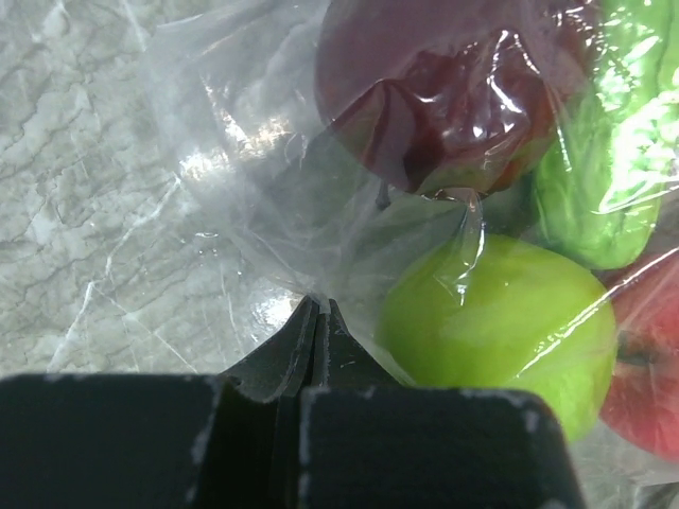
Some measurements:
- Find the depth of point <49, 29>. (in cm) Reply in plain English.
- Point <49, 29> sits about 15 cm away.
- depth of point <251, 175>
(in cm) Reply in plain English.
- I'd estimate 17 cm.
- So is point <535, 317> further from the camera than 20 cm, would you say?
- Nope
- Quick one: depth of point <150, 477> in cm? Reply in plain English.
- Roughly 3 cm from the viewpoint.
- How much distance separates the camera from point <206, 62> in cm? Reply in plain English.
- It's about 15 cm away.
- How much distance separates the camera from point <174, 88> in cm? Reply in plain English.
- It's roughly 15 cm from the lens.
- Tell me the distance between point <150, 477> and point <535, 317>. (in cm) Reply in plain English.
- Roughly 11 cm.
